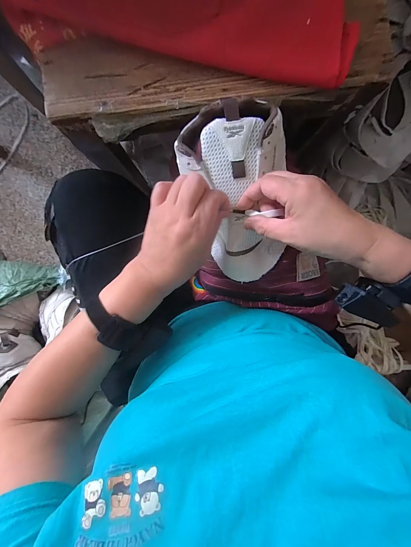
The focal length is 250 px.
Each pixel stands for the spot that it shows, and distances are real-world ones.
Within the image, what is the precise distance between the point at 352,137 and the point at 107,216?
46.5cm

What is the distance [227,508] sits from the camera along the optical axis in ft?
0.507

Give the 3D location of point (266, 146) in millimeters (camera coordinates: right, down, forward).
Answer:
(69, -145, 287)

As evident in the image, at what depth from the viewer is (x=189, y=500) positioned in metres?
0.162

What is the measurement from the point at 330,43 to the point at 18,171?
845 mm

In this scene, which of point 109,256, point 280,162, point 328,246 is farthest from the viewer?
point 109,256

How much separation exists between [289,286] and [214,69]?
28.8 centimetres

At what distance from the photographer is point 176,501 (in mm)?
164

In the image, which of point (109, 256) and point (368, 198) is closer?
point (109, 256)

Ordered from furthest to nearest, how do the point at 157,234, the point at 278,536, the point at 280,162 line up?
the point at 280,162
the point at 157,234
the point at 278,536

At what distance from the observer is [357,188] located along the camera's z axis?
2.214 feet

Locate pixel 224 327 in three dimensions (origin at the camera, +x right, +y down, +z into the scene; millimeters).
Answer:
(25, 71, 332)

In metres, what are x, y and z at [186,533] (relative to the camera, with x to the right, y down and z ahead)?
(-0.011, 0.155, 0.151)

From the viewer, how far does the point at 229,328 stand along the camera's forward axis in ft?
1.085

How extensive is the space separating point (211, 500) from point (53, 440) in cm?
17.1

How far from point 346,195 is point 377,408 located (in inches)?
23.61

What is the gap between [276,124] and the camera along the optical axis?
0.285 m

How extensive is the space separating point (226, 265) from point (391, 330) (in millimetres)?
669

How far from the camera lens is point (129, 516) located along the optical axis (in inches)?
6.51

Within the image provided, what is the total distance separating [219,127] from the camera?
283 millimetres

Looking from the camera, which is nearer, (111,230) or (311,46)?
(311,46)

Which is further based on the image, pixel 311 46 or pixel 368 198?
pixel 368 198

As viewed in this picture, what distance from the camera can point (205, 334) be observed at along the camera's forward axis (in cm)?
32.6
